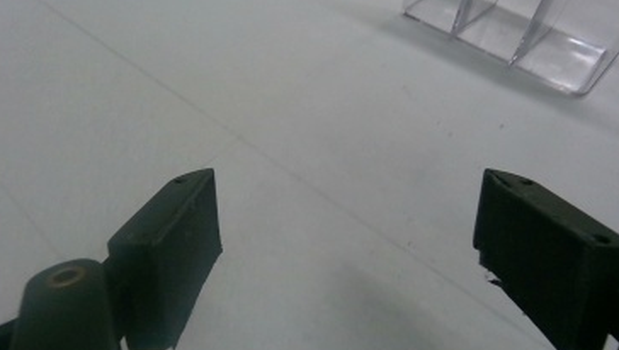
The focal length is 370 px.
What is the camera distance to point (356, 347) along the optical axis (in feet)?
0.443

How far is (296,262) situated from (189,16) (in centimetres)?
20.3

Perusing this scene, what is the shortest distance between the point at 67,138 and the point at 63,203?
0.042 metres

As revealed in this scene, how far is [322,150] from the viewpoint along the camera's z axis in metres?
0.189

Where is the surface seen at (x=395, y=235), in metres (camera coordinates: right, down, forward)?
(0.038, 0.026, 0.161)

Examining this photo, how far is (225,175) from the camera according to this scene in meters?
0.181

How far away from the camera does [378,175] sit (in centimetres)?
18.0

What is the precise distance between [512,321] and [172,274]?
0.424 ft

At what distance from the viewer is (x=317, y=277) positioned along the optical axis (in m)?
0.150

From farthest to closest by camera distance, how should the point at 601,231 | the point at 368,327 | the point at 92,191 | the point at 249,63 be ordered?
the point at 249,63 → the point at 92,191 → the point at 368,327 → the point at 601,231

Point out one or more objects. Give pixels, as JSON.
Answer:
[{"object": "organiser", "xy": [531, 26]}]

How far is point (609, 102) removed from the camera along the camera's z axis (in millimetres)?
209

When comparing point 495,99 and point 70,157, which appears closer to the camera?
point 70,157

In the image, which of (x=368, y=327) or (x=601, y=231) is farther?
(x=368, y=327)

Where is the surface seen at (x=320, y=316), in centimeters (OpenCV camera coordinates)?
(0.4, 5.4, 14.1)

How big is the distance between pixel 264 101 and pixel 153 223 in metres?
0.150

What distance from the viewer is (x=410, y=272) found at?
0.151 meters

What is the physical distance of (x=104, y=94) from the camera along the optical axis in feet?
0.708
